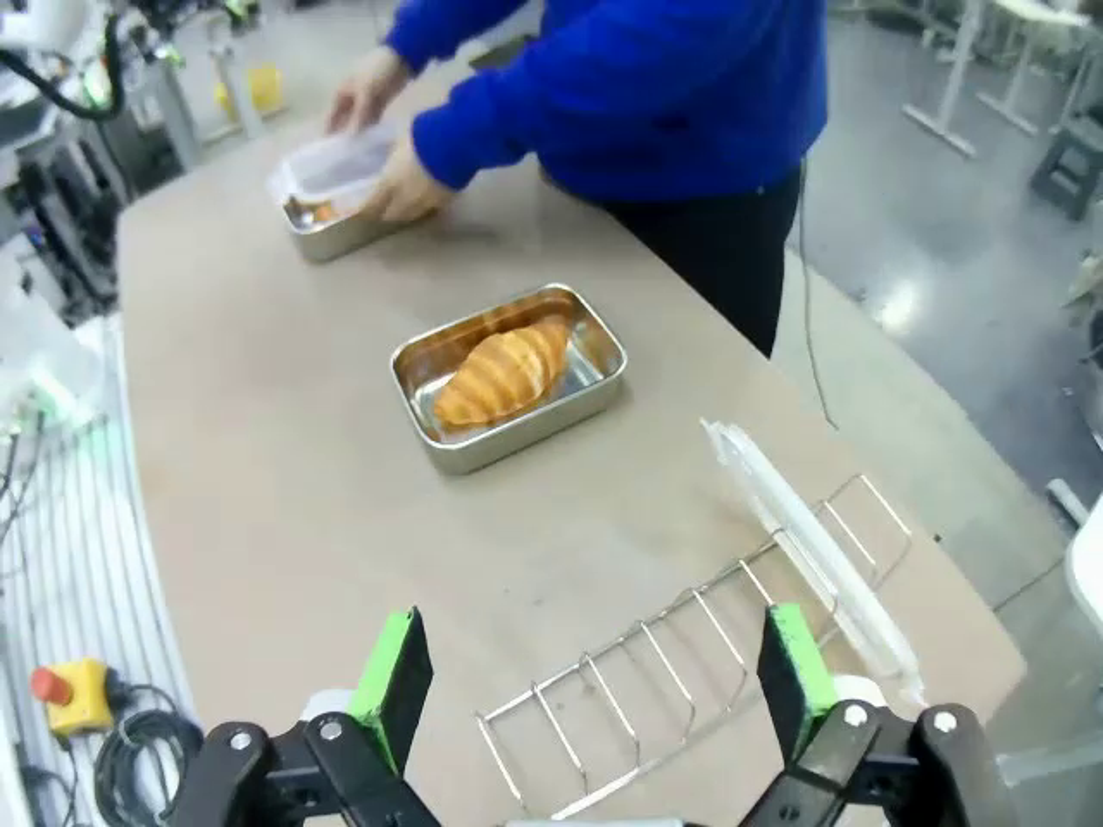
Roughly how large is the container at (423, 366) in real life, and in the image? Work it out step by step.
Actual span ≈ 19.1 cm
Edges: (411, 419), (608, 329)
Apparent span = sqrt((608 - 411)^2 + (419 - 329)^2) = 217 px
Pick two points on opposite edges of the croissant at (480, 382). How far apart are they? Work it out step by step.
Actual span ≈ 12.9 cm
Edges: (435, 401), (566, 349)
Apparent span = sqrt((566 - 435)^2 + (401 - 349)^2) = 141 px
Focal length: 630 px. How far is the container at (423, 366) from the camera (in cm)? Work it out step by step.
Distance = focal length * actual span / apparent span = 630 * 19.1 / 217 = 55.5 cm
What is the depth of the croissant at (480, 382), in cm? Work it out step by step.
Distance = focal length * actual span / apparent span = 630 * 12.9 / 141 = 57.6 cm
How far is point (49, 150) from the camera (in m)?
1.352
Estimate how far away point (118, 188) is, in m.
1.668
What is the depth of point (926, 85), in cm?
280.3
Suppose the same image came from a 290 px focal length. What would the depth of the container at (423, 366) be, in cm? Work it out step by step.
Distance = focal length * actual span / apparent span = 290 * 19.1 / 217 = 25.5 cm
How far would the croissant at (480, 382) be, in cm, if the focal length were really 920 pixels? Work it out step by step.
Distance = focal length * actual span / apparent span = 920 * 12.9 / 141 = 84.2 cm
